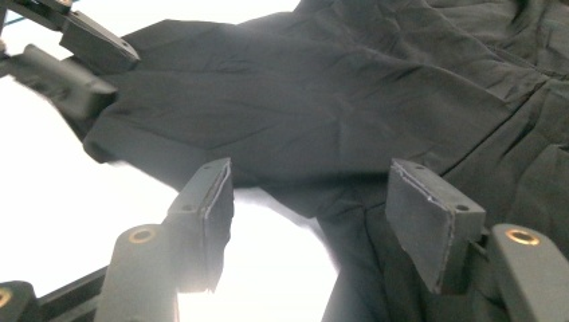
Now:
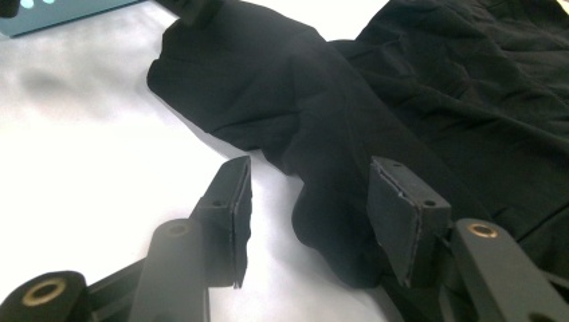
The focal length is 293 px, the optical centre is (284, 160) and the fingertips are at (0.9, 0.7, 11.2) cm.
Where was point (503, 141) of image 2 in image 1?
[427, 87]
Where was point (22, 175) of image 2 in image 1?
out of view
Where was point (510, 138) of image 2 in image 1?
[432, 84]
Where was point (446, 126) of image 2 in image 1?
[379, 79]
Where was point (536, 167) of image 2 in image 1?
[457, 104]
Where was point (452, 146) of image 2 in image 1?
[384, 96]
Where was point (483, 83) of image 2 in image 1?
[413, 33]
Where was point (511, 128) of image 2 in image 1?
[433, 74]
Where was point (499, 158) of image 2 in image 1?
[426, 101]
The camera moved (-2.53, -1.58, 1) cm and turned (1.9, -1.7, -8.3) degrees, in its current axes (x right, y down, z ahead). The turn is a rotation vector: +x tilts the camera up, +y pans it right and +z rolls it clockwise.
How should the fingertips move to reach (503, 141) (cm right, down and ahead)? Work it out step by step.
Match in image 1: (427, 87)
Lens distortion: small
With the camera's turn undone = (427, 87) rotated by (-1.9, 1.7, 8.3) degrees = (445, 118)
Disparity in x = 445 - 503 = -58 px
Pixels from centre = 445 - 284 = 161 px
Depth = (focal length × move right - pixels from centre × move ahead) / disparity = (293 × (-2.53) - 161 × 1) / (-58) = (-741.29 - 161) / (-58) = -902.29 / (-58) = 15.6 cm
Right of the camera ≈ 11.9 cm
Down from the camera ≈ -1.0 cm
Offset = (right, down, depth) - fingertips = (11.9, -1.0, 15.6) - (0.9, 0.7, 11.2) = (11.0, -1.7, 4.4) cm
Between the fingers? no
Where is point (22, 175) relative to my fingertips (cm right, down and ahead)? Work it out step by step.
Match in image 1: out of view, so can't triangulate
Estimated depth ≈ 16.5 cm
Right of the camera ≈ -14.9 cm
Down from the camera ≈ 0.8 cm
Offset = (right, down, depth) - fingertips = (-14.9, 0.8, 16.5) - (0.9, 0.7, 11.2) = (-15.8, 0.1, 5.3) cm
Between the fingers? no
